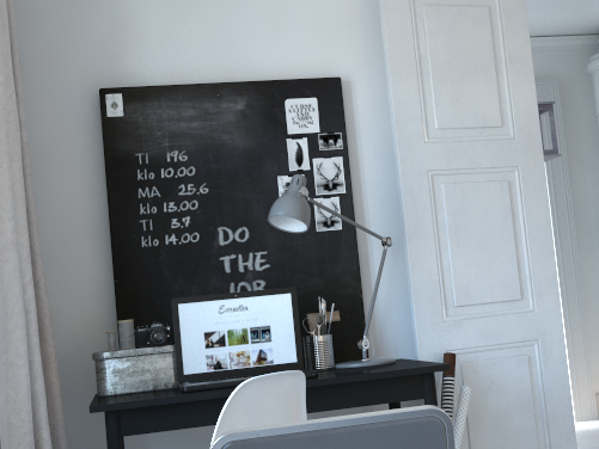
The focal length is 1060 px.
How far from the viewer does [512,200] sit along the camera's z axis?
14.1ft

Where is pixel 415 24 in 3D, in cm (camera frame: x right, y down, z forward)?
(47, -81, 426)

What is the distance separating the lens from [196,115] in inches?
165

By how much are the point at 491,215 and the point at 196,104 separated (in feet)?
4.14

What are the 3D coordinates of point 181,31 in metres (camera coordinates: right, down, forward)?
(-0.47, -0.77, 4.26)

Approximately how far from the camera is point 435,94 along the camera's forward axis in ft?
13.9

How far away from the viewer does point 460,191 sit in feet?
13.9

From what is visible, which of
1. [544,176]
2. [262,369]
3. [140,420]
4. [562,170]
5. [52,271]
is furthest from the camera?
[562,170]

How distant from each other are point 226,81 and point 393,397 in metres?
1.50

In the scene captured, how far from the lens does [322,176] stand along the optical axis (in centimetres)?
424

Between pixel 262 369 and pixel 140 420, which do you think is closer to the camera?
pixel 140 420

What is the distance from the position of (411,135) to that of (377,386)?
1138 millimetres

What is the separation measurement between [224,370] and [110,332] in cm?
43

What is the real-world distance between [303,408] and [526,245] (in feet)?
5.36

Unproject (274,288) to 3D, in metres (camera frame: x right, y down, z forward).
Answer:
(-0.10, 0.25, 4.16)

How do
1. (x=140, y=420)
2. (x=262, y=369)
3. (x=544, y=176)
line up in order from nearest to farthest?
(x=140, y=420) < (x=262, y=369) < (x=544, y=176)

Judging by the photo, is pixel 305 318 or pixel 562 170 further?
pixel 562 170

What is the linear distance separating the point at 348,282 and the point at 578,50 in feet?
14.2

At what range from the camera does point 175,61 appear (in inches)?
167

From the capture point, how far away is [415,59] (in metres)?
4.24

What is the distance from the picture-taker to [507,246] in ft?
14.0

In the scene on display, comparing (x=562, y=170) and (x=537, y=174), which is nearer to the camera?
(x=537, y=174)

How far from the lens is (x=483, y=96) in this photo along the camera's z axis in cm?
432
